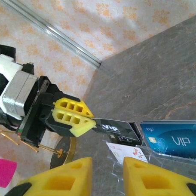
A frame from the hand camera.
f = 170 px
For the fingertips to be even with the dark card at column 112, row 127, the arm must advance 14 centimetres.
